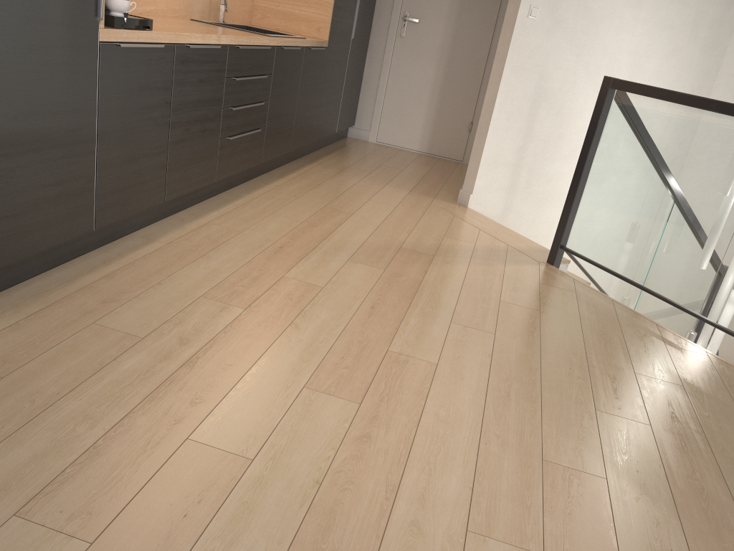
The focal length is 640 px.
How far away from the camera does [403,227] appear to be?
3.61 metres

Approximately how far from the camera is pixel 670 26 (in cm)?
459

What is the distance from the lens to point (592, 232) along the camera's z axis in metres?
3.27

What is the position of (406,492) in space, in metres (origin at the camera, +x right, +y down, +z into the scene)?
(0.10, 0.53, 1.57)

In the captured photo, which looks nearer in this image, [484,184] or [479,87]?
[484,184]

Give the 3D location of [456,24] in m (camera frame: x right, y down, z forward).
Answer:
(0.77, -2.15, 5.45)

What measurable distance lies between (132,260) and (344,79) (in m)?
3.19

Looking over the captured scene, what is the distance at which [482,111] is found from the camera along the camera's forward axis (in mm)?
4157

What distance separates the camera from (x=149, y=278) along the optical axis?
2410 mm

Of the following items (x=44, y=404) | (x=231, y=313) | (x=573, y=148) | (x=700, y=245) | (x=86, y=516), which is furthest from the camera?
(x=573, y=148)

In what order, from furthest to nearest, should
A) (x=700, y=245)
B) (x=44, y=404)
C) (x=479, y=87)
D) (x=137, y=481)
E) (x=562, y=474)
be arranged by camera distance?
1. (x=479, y=87)
2. (x=700, y=245)
3. (x=562, y=474)
4. (x=44, y=404)
5. (x=137, y=481)

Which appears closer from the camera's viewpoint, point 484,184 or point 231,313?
point 231,313

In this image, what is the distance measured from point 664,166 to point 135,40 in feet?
7.64

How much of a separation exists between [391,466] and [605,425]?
0.79m

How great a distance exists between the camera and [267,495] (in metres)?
1.47

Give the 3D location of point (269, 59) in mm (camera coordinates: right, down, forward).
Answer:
(-556, -1232, 3636)

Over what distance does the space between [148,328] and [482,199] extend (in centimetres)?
281

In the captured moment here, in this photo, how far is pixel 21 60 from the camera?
1.88 metres

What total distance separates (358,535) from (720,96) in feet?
16.8

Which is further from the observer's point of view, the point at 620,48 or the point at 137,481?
the point at 620,48

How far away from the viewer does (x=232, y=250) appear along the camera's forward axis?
2.82 meters

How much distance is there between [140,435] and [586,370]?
1.59 metres

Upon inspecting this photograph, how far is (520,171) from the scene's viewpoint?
14.5 ft
